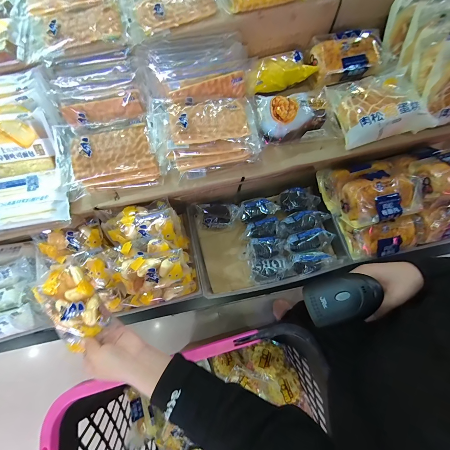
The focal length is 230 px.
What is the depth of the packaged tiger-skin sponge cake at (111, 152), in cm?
39.0
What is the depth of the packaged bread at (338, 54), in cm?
42.2
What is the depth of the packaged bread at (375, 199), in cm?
43.5
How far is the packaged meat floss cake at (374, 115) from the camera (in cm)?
39.8
